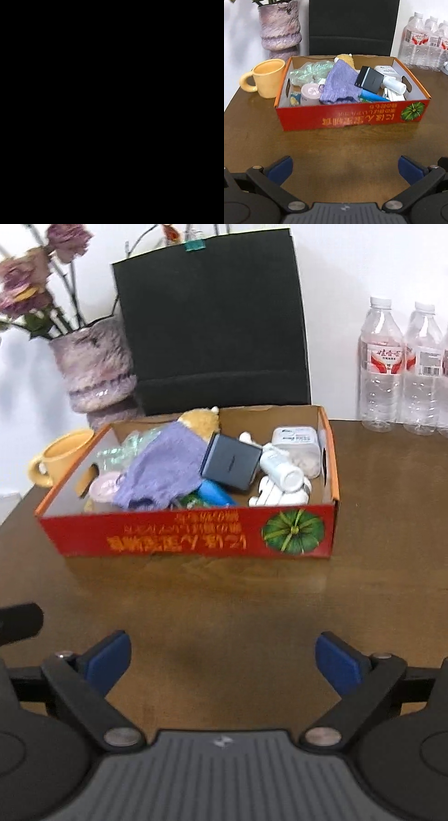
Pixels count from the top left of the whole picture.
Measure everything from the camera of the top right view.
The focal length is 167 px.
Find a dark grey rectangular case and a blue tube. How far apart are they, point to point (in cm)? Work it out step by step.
Dark grey rectangular case: at (369, 80), depth: about 39.0 cm
Blue tube: at (373, 96), depth: about 37.2 cm
Offset in the image plane: about 4.2 cm
Depth offset = 39.0 - 37.2 = 1.8 cm
Total distance = sqrt(offset in the image plane^2 + depth offset^2) = sqrt(4.2^2 + 1.8^2) = 4.6 cm
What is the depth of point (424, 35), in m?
0.512
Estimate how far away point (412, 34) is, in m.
0.504
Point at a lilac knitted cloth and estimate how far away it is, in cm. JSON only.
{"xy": [342, 84], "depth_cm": 36.7}
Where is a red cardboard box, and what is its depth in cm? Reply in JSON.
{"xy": [352, 116], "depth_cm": 33.2}
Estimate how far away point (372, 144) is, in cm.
32.7
